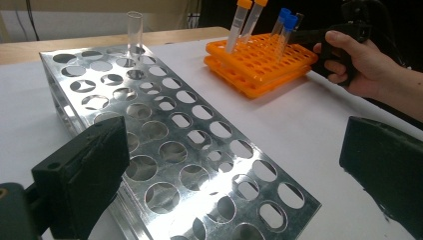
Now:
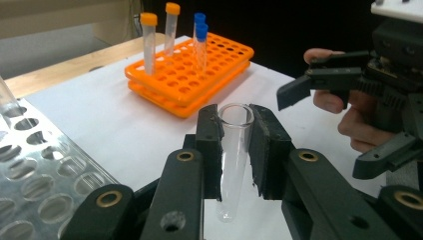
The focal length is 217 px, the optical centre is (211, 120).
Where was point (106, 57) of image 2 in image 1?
[178, 37]
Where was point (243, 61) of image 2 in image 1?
[306, 64]
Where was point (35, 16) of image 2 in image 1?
out of view
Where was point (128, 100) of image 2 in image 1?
[201, 73]
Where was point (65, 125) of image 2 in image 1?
hidden
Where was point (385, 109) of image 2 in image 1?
out of view
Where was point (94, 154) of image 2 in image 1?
hidden
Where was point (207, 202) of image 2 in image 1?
hidden
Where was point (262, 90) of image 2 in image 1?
[320, 94]
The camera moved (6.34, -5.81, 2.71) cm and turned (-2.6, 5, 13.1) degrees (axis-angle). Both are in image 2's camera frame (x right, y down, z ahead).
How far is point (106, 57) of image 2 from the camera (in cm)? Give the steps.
Match in image 1: (178, 37)
Lens distortion: small
Corrected for the turn = (178, 37) rotated by (2.6, -5, -13.1) degrees = (138, 36)
Parallax in x = 138 − 106 = 32 px
Pixels from centre = 138 − 211 = -73 px
Depth = (focal length × move right − pixels from centre × move ahead) / parallax = (217 × 6.34 − (-73) × 2.71) / 32 = (1375.78 − (-197.83)) / 32 = 1573.61 / 32 = 49.2 cm
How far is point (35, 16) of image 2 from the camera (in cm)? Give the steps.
Match in image 1: out of view, so can't triangulate
Estimated depth ≈ 122.7 cm
